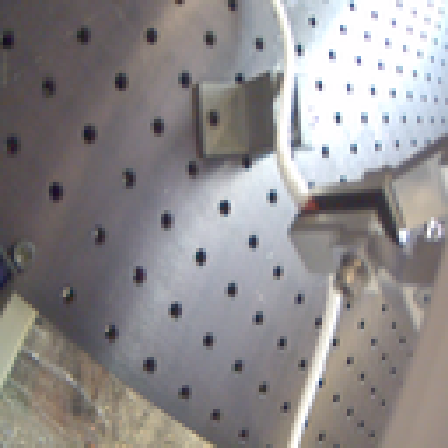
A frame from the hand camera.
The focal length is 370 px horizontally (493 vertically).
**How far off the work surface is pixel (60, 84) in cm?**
0.0 cm

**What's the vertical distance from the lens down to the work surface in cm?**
16.3 cm

